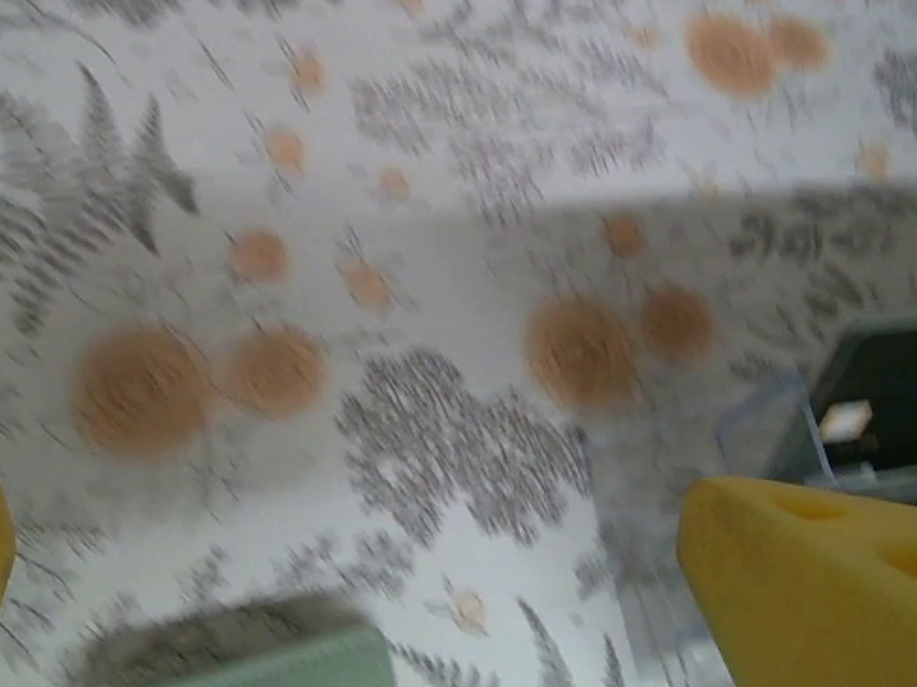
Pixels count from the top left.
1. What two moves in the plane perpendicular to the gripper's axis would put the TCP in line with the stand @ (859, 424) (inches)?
right by 4.3 in; down by 1.4 in
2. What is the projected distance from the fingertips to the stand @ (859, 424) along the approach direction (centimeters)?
5.9 cm
